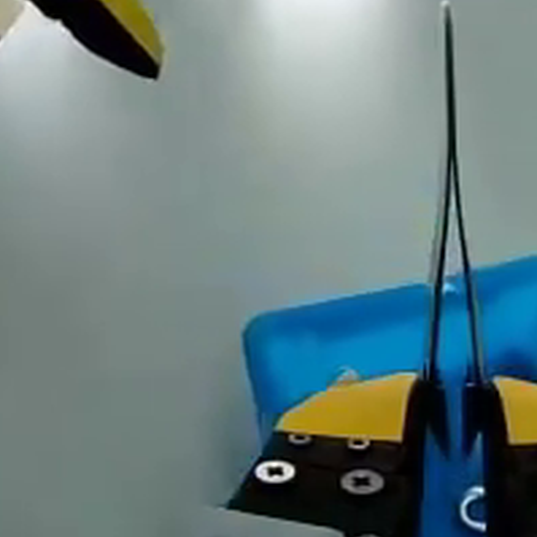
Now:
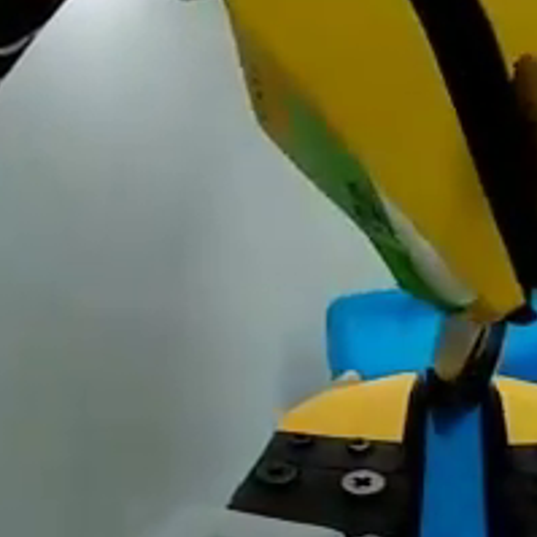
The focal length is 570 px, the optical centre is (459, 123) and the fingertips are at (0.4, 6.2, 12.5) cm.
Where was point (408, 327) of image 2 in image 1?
[334, 331]
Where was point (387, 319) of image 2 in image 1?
[309, 323]
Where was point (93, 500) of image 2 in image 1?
[51, 520]
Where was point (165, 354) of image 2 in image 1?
[109, 368]
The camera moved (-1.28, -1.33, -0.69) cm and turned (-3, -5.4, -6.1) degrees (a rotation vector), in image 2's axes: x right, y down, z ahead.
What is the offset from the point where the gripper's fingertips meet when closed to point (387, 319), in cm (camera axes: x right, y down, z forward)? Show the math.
Match in image 1: (309, 323)
Lens distortion: too large to triangulate
Depth ≈ 19.8 cm
Right of the camera ≈ -2.6 cm
Down from the camera ≈ 7.2 cm
From the fingertips = (right, down, depth) - fingertips = (-2.6, 7.2, 19.8) - (0.4, 6.2, 12.5) = (-3.0, 1.0, 7.3) cm
Between the fingers? no
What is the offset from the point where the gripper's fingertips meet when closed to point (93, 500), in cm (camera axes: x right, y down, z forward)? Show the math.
Match in image 1: (51, 520)
Lens distortion: too large to triangulate
Depth ≈ 14.5 cm
Right of the camera ≈ -13.8 cm
Down from the camera ≈ 14.2 cm
From the fingertips = (right, down, depth) - fingertips = (-13.8, 14.2, 14.5) - (0.4, 6.2, 12.5) = (-14.2, 8.0, 2.0) cm
Between the fingers? no
